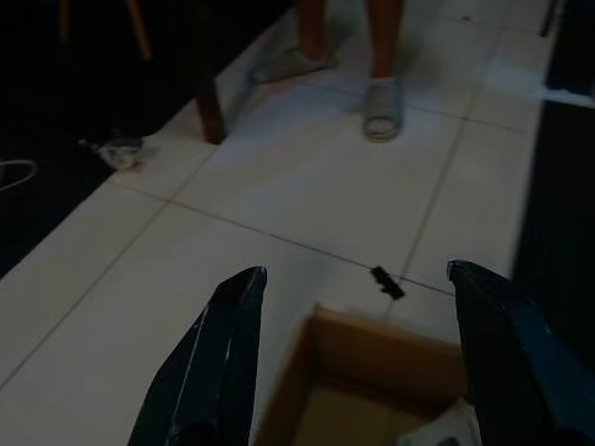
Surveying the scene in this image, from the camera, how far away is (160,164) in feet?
3.876

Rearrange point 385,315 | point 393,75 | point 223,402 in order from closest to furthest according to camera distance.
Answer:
point 223,402 < point 385,315 < point 393,75

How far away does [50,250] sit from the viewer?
1037 millimetres

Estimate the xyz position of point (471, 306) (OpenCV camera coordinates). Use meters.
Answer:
(0.035, 0.017, 0.098)

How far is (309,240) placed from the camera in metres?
0.997

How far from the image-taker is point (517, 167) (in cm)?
107.4

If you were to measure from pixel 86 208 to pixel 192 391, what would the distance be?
1.128 meters

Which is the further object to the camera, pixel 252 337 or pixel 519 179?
pixel 519 179

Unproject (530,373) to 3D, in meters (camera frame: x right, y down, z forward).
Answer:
(0.035, 0.022, 0.072)

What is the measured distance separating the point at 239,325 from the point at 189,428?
0.070 ft

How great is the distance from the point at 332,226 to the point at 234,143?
357mm

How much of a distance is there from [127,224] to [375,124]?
0.602 meters

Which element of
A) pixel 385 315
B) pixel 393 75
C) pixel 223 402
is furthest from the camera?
pixel 393 75

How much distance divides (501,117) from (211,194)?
723 millimetres

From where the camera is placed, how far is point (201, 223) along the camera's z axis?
3.445ft

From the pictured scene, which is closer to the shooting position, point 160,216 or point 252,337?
point 252,337

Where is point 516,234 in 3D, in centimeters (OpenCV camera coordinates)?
(42.9, 2.4, 95.6)

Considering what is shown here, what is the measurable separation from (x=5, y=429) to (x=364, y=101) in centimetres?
101.4

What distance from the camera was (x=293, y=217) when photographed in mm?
1038

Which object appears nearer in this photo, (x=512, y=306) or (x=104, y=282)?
(x=512, y=306)

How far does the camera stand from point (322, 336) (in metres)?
0.710

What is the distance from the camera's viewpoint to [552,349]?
75 millimetres

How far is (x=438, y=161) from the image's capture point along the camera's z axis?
3.649 feet
